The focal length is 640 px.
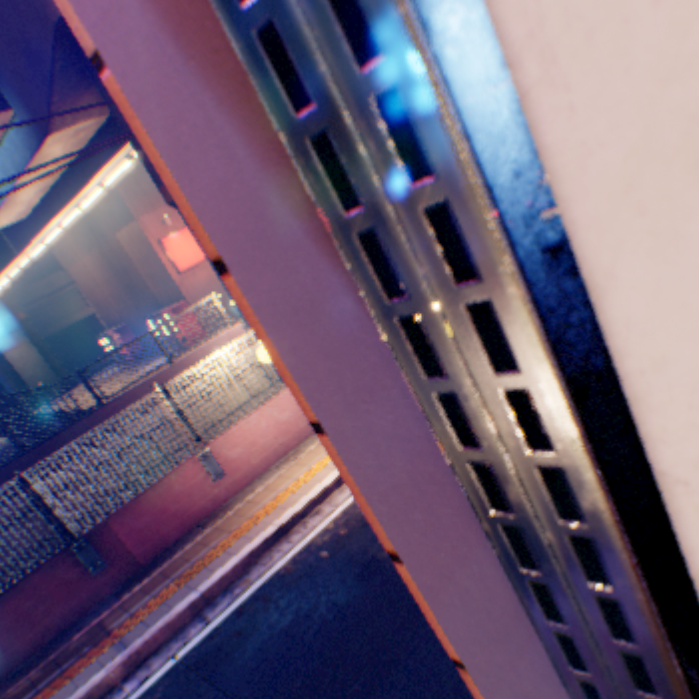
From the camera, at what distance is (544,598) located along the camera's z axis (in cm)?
49

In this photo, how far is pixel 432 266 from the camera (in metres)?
0.39

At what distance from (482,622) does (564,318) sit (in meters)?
0.47

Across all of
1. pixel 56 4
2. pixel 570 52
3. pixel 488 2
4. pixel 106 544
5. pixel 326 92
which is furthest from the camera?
pixel 56 4

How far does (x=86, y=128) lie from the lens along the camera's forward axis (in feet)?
51.7

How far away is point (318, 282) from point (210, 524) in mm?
10776

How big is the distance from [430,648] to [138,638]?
4500 mm

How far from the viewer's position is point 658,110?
31 cm

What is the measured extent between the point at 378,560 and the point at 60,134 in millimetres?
12051

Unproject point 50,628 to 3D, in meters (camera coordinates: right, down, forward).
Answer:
(-4.22, 4.08, 9.50)

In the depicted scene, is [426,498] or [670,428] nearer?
[670,428]

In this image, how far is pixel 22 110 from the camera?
50.9ft

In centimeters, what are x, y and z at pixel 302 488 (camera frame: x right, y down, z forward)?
(-69, 228, 1025)

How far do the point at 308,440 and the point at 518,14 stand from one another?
1195 cm

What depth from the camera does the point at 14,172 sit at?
17.9 meters

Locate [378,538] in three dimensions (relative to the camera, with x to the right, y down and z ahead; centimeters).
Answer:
(40, 247, 803)

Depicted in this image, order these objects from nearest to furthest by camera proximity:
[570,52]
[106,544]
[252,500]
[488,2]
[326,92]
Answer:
[570,52], [488,2], [326,92], [106,544], [252,500]

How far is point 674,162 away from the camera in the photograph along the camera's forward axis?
1.03 feet

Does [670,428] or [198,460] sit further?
[198,460]

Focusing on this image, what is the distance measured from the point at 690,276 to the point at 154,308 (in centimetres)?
3581

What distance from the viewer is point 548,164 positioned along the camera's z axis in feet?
1.21

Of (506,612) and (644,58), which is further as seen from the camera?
(506,612)

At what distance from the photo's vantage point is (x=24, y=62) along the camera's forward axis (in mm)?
14186
